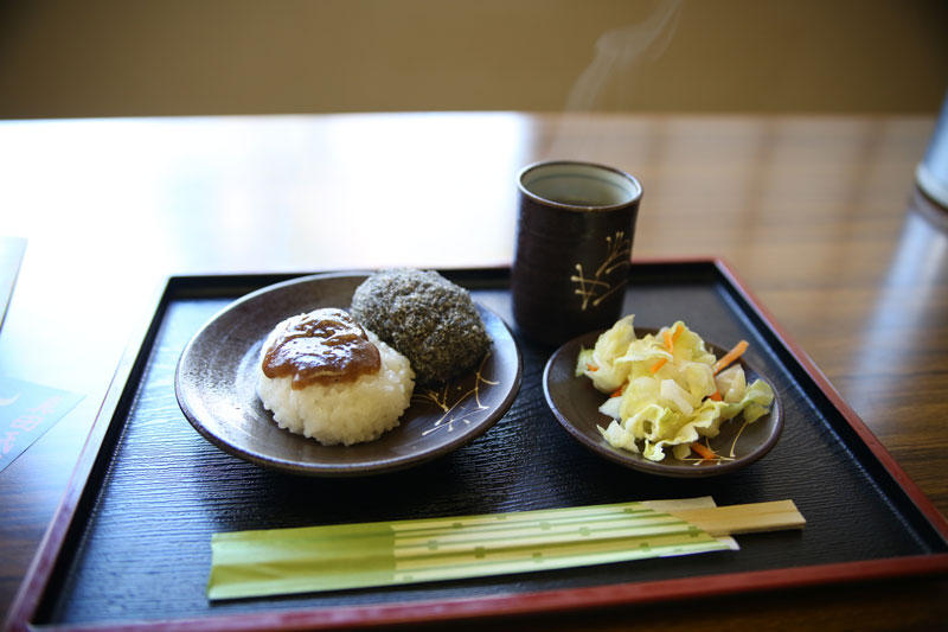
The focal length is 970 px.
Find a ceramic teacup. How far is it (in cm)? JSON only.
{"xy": [572, 248], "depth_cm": 43.3}
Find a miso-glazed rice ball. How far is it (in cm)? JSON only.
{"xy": [332, 378], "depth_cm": 37.9}
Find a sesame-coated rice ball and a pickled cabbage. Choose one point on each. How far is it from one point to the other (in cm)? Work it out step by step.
Sesame-coated rice ball: pixel (423, 321), depth: about 40.9 cm
Pickled cabbage: pixel (666, 389), depth: about 39.1 cm
Gap across the image: about 10.2 cm
Depth gap = 40.9 - 39.1 = 1.8 cm
Distance = sqrt(gap across the image^2 + depth gap^2) = sqrt(10.2^2 + 1.8^2) = 10.4 cm
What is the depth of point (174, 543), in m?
0.348
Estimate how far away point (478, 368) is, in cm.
41.6
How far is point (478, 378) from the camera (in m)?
0.410
